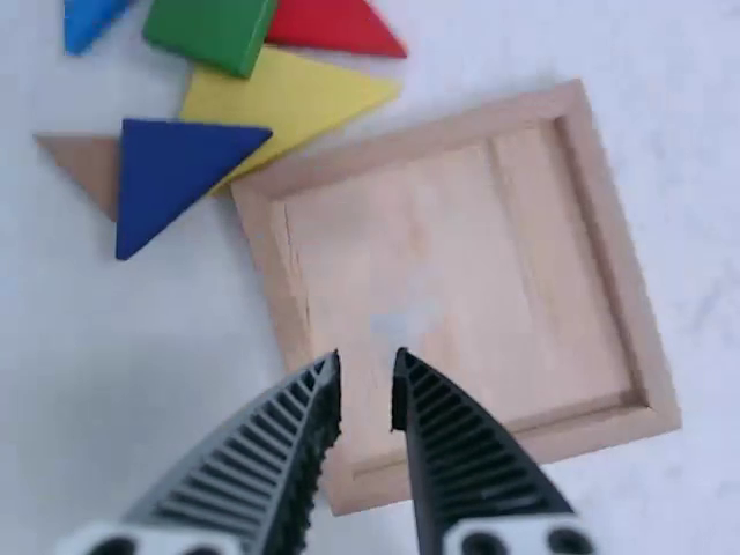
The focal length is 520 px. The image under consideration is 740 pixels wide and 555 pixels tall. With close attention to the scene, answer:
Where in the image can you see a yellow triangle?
(282, 105)

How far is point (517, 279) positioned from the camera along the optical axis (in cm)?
17.6

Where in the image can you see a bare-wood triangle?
(76,163)

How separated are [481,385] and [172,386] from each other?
10.7 centimetres

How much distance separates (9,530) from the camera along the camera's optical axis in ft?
0.628

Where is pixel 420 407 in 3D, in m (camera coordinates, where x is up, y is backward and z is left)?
(-0.027, -0.110, -0.011)

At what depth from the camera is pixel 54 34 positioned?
7.31 inches

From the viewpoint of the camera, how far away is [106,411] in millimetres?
186

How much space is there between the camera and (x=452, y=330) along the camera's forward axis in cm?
17.7

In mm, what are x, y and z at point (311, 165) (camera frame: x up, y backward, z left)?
(38, -178, 20)

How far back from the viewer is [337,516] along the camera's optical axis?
182 mm

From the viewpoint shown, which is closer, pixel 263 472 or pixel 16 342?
pixel 263 472

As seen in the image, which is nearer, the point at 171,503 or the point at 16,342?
the point at 171,503

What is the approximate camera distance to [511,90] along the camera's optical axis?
176mm

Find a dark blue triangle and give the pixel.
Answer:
[174, 172]

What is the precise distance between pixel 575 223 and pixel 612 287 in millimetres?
24

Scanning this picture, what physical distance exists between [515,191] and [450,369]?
6.4 centimetres

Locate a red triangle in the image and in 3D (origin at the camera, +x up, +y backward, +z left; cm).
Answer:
(335, 26), at (8.2, -17.1, 1.1)

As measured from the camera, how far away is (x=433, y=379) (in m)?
0.118

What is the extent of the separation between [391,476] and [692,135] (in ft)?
0.499
